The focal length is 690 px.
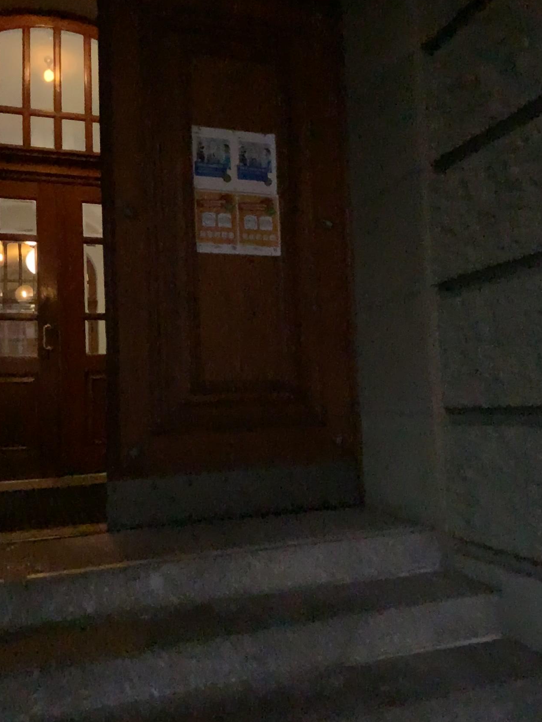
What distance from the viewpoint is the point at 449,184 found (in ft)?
8.88

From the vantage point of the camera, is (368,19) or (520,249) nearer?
(520,249)

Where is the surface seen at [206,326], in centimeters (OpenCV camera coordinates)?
(-30, -16, 318)

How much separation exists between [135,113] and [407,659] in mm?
2527

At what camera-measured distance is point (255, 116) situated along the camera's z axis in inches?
131

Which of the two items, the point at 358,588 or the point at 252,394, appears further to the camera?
the point at 252,394

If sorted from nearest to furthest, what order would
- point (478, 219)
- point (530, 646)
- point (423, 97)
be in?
point (530, 646), point (478, 219), point (423, 97)

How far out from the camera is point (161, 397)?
3.07m

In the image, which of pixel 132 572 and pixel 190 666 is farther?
pixel 132 572

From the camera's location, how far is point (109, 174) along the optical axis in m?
3.11

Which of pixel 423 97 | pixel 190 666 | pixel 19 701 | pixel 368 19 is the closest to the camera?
pixel 19 701

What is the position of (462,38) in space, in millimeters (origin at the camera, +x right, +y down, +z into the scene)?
(733, -1234, 2594)

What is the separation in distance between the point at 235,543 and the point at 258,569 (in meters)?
0.15

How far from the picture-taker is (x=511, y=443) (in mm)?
2396

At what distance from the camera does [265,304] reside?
129 inches

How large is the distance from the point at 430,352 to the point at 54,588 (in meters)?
1.66

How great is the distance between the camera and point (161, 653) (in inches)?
81.5

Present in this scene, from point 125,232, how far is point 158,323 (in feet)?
1.45

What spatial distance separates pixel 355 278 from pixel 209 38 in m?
1.36

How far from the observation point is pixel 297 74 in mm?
3443

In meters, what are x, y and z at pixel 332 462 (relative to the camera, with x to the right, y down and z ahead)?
(0.30, 0.49, 3.36)

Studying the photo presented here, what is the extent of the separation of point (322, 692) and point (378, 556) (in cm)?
68

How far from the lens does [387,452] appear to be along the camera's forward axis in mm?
3149
